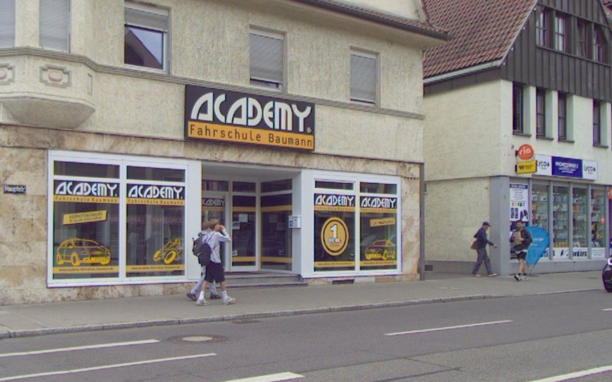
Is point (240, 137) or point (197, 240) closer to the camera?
point (197, 240)

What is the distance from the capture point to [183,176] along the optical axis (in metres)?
14.7

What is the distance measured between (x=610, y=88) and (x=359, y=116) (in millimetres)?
13961

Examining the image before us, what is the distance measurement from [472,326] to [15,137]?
29.4 ft

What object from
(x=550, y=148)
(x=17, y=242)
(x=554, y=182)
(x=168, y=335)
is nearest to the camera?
(x=168, y=335)

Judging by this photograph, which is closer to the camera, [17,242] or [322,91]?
[17,242]

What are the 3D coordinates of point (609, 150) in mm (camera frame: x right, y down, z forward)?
(11573, -1443, 27545)

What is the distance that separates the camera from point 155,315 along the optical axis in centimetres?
1061

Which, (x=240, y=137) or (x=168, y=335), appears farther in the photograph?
(x=240, y=137)

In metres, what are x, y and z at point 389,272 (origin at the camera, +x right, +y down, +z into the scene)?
(2.31, 2.26, 19.03)

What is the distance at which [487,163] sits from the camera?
22.9 metres

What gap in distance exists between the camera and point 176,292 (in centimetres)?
1358

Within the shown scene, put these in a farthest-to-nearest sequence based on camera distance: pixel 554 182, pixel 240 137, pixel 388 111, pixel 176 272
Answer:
pixel 554 182 → pixel 388 111 → pixel 240 137 → pixel 176 272

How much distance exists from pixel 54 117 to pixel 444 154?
1533 cm

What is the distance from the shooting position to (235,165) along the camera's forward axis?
16.3m

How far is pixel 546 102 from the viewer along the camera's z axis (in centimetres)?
2483

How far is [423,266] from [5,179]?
51.9ft

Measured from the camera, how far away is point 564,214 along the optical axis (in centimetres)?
2556

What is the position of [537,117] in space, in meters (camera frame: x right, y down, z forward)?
(8.14, -2.52, 25.12)

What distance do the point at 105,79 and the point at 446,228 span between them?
14518 millimetres

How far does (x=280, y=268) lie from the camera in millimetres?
17300

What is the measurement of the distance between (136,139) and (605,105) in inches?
809

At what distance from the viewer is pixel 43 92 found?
1210cm
